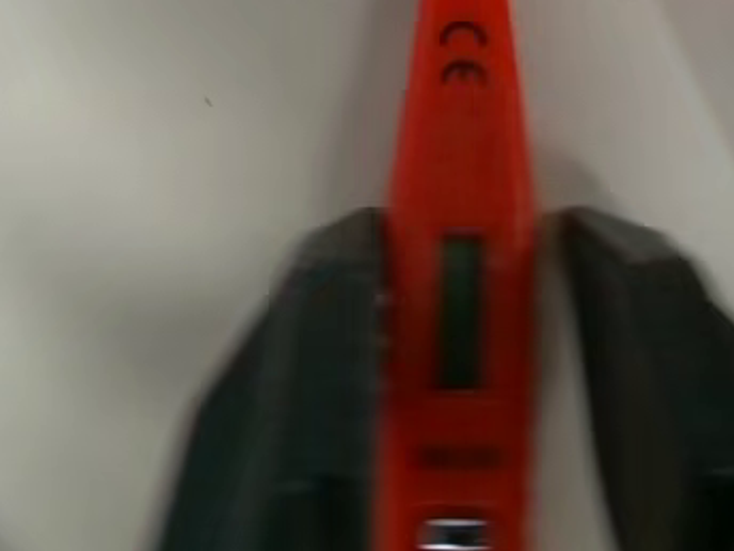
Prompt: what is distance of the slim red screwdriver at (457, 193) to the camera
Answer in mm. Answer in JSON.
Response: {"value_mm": 91}

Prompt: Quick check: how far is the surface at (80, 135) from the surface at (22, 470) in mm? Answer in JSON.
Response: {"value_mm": 42}

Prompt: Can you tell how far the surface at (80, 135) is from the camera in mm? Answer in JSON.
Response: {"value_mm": 109}

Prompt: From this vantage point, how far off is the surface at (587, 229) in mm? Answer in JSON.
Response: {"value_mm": 92}

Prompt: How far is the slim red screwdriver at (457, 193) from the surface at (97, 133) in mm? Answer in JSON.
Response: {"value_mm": 49}

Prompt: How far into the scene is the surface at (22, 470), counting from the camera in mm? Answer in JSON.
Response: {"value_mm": 108}

